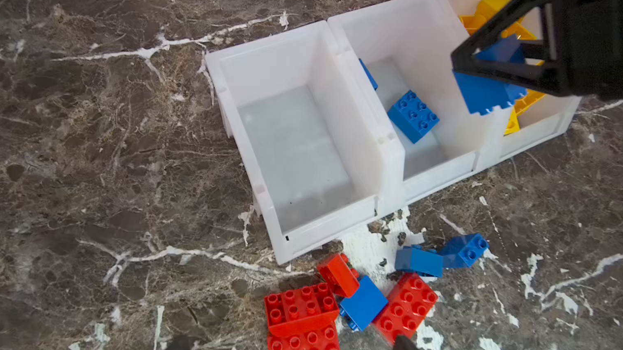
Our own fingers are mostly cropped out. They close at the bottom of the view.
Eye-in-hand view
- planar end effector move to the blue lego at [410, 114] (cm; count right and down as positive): 13.4, -2.2
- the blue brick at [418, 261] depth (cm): 26.2
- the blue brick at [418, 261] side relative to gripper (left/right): right
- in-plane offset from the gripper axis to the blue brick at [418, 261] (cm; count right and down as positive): 12.2, 8.5
